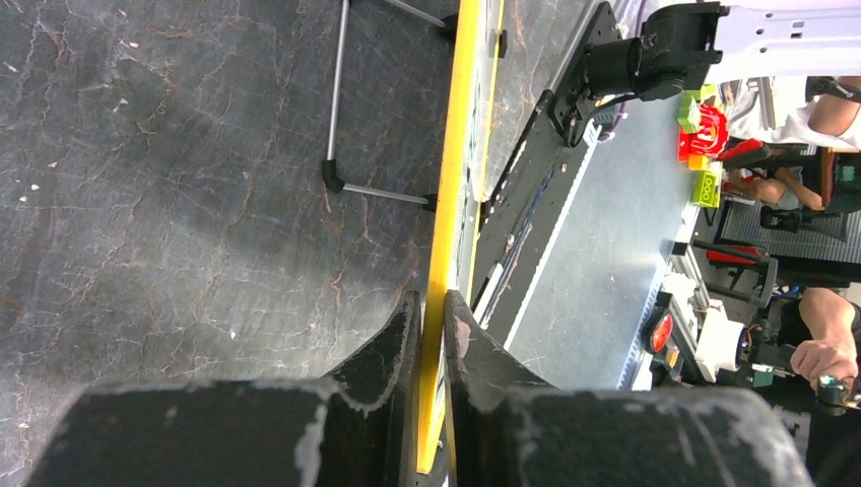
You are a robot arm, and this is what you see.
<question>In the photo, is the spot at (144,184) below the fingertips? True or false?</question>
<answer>False</answer>
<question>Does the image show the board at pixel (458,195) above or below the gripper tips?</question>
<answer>Above</answer>
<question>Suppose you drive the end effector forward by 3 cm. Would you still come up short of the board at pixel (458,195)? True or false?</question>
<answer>False</answer>
